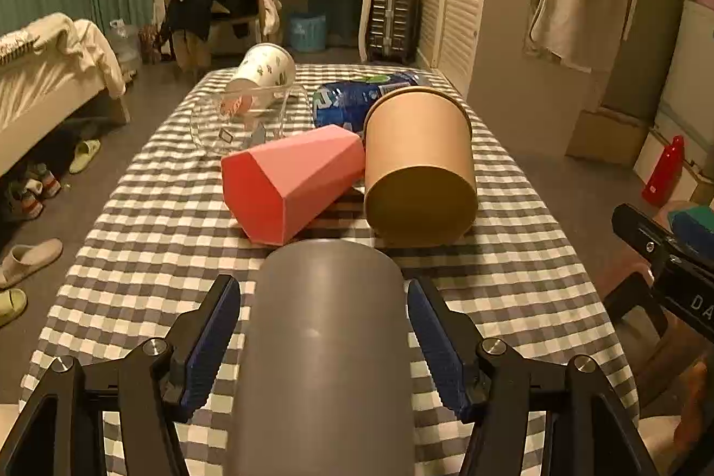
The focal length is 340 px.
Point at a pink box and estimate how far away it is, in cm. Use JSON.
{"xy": [282, 183], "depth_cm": 19.0}
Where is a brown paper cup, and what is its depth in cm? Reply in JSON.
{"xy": [421, 188], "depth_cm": 19.1}
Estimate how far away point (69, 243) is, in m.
0.869
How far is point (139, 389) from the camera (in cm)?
5.7
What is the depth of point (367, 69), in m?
0.522
